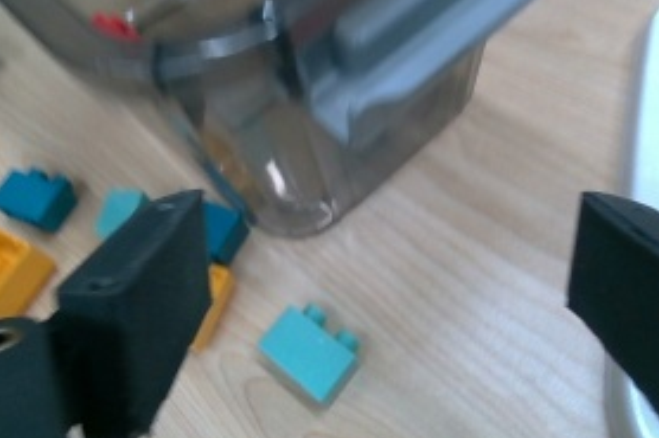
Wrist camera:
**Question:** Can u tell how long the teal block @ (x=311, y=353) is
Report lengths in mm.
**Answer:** roughly 32 mm

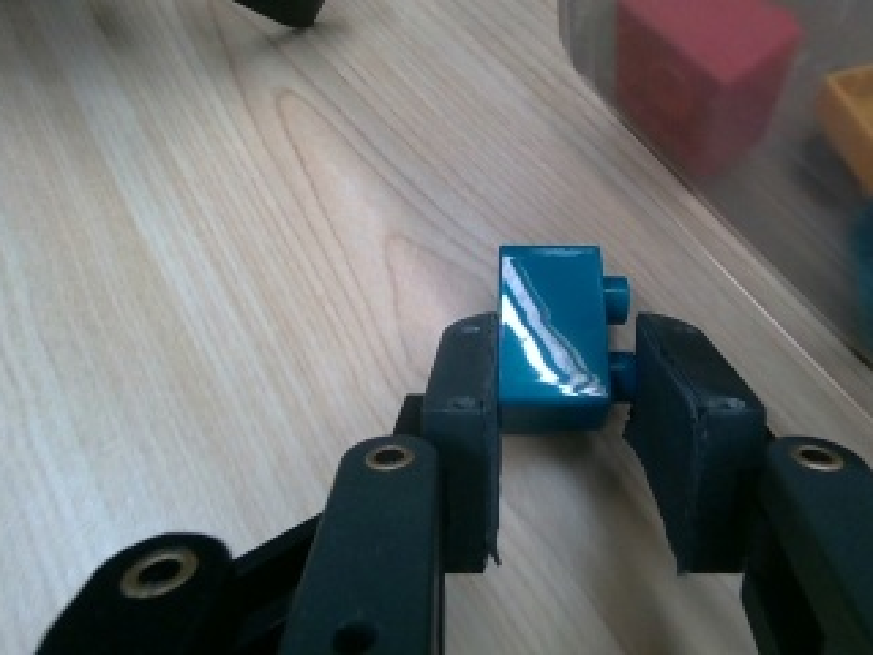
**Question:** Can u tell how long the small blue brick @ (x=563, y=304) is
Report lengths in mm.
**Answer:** roughly 30 mm

